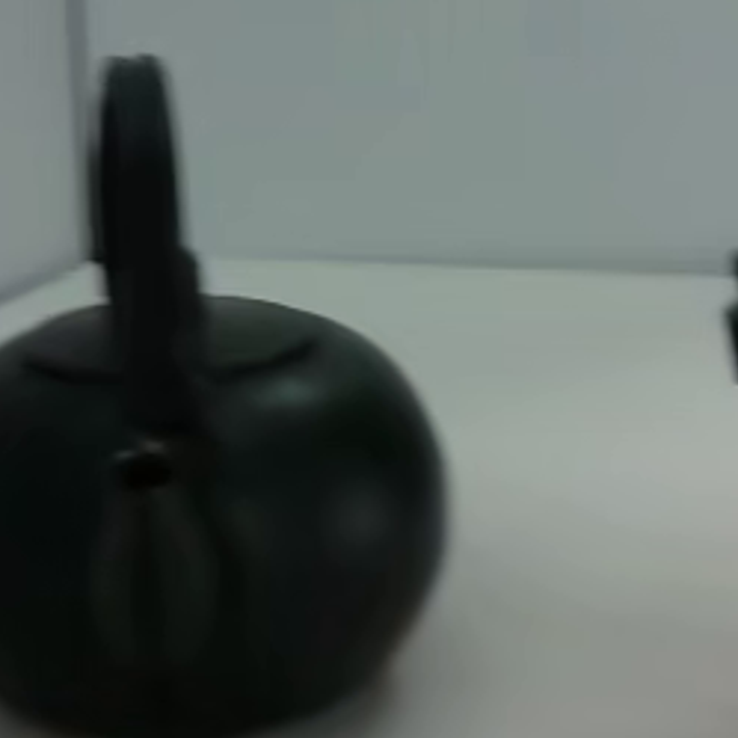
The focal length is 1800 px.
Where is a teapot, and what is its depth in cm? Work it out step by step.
Position in the image: (176, 496)
Endpoints: (5, 346), (441, 562)
Size in pixels = sqrt((441 - 5)^2 + (562 - 346)^2) = 487 px
Physical size: about 11.6 cm
Distance = focal length * physical size / size in pixels = 1800 * 11.6 / 487 = 42.9 cm
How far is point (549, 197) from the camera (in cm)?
87.3
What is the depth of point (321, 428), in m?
0.412
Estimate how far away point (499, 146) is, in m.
0.878
